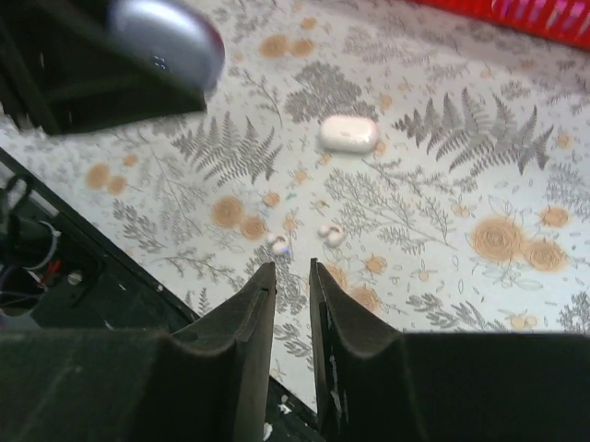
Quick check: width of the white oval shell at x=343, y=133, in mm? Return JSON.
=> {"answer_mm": 38}
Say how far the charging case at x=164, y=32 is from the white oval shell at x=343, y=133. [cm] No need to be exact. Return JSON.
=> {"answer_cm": 24}
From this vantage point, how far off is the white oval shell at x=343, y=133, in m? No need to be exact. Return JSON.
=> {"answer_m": 0.39}
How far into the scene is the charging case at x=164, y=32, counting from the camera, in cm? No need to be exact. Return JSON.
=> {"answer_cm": 19}
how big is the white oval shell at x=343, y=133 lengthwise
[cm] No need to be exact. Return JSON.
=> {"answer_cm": 6}
